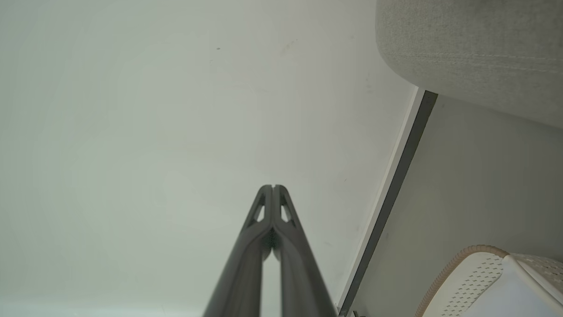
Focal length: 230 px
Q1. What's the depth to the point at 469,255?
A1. I'd estimate 36.2 cm.

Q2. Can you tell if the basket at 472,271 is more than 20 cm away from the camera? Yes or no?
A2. yes

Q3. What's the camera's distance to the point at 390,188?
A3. 76.0 cm, roughly.

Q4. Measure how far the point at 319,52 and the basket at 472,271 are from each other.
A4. I get 55.9 cm.

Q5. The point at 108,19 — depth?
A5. About 50.7 cm.

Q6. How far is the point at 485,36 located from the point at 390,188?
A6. Just about 64.3 cm.

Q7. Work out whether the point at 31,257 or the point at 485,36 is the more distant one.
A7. The point at 31,257 is the farther one.

